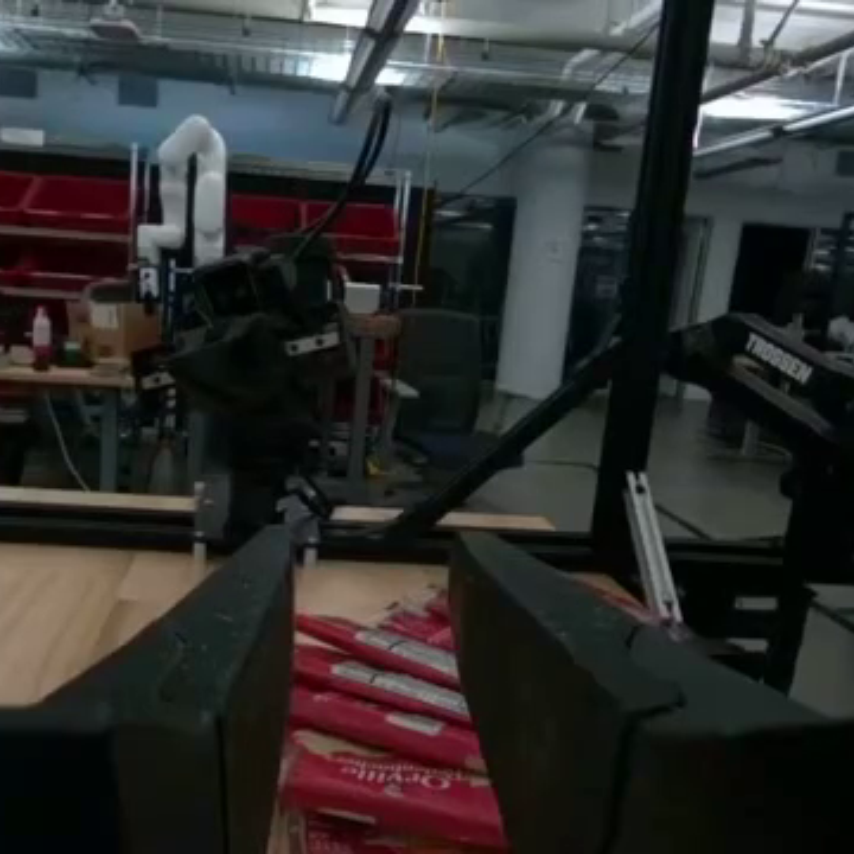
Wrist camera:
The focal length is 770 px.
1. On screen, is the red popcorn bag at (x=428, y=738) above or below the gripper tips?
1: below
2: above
1
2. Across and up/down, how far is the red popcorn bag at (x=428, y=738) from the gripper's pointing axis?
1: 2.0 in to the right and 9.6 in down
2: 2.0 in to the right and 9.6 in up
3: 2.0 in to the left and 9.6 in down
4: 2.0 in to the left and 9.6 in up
1
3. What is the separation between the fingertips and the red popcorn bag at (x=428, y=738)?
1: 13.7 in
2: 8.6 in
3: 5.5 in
1
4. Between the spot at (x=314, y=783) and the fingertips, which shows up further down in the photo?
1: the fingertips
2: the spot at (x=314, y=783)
2
